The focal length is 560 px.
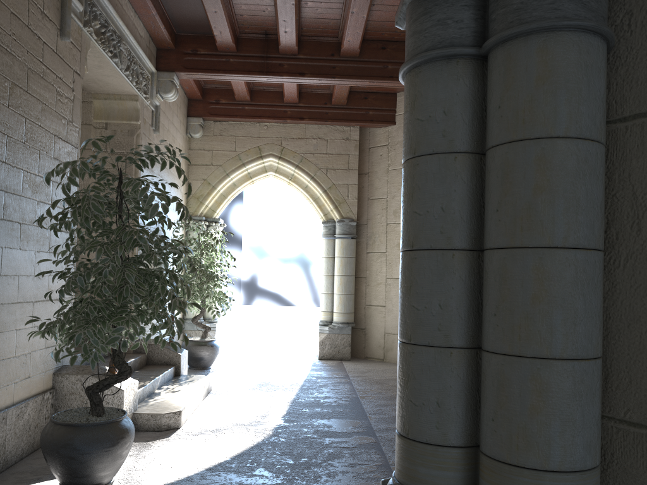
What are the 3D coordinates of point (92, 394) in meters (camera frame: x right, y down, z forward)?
(-1.09, 0.59, 2.63)

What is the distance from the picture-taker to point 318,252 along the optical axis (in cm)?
886

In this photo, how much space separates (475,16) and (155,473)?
2.46 meters

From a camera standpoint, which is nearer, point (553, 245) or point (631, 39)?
point (553, 245)

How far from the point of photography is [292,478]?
2.75m

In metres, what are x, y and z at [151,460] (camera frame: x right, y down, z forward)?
(-0.91, 1.02, 2.96)

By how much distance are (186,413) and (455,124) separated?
3.05 m

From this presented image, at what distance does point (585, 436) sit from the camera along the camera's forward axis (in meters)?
1.17

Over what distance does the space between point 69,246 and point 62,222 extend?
359 millimetres

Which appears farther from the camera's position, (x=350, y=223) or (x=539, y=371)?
(x=350, y=223)

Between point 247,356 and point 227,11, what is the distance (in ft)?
13.3

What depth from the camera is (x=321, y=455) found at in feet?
10.2

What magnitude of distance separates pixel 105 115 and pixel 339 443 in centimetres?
344

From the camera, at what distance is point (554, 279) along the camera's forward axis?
1.17m

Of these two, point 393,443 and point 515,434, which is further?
point 393,443

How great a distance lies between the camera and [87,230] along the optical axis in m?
2.52

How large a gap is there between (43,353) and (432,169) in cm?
269

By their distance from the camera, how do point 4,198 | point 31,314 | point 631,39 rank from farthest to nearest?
point 31,314 > point 4,198 > point 631,39

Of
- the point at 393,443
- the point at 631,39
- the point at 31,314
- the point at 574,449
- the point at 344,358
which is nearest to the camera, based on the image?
the point at 574,449

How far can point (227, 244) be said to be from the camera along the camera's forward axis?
28.9ft

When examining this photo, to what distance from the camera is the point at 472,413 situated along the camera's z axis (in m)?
1.32

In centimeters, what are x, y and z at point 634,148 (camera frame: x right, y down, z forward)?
(69, -27, 125)

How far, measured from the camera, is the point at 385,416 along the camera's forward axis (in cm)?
408
